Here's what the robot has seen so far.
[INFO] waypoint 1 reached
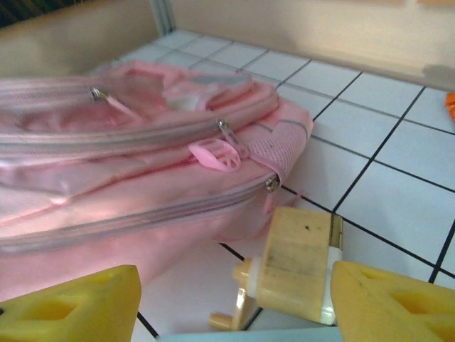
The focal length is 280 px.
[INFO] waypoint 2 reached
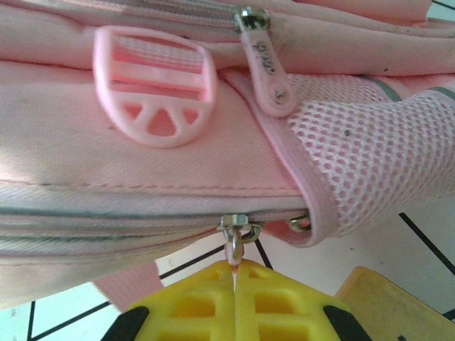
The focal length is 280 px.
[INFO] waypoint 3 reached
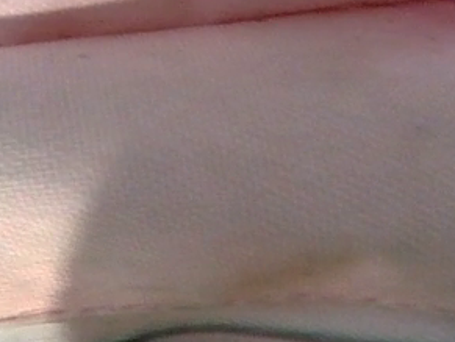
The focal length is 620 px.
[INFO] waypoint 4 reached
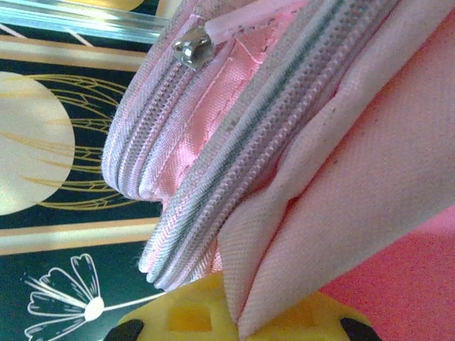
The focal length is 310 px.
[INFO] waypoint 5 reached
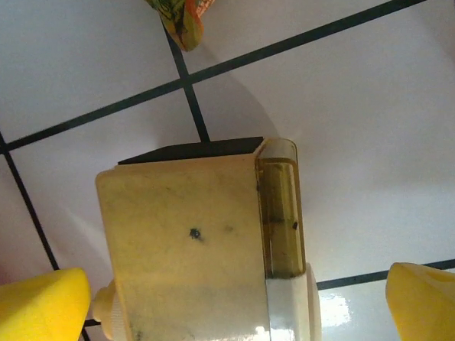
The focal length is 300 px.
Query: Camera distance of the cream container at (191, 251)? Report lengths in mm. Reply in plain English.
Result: About 85 mm from the camera.
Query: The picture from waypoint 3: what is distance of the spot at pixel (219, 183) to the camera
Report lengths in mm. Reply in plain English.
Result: Roughly 89 mm from the viewpoint.
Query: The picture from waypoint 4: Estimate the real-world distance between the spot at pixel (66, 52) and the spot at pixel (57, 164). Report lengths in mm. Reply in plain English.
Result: ~222 mm
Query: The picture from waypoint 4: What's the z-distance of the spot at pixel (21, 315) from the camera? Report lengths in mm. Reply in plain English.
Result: 518 mm or so.
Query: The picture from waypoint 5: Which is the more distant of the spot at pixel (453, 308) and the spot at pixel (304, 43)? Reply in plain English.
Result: The spot at pixel (304, 43) is the more distant one.
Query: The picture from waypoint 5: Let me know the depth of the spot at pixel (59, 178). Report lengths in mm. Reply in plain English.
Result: I'd say 146 mm.
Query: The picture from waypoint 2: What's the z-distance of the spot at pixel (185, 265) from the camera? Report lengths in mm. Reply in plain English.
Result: Its depth is about 222 mm.
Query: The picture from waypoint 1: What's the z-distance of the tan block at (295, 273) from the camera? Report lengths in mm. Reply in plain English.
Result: Approximately 214 mm.
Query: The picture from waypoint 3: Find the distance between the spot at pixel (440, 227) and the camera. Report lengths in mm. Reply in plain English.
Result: Estimated at 91 mm.
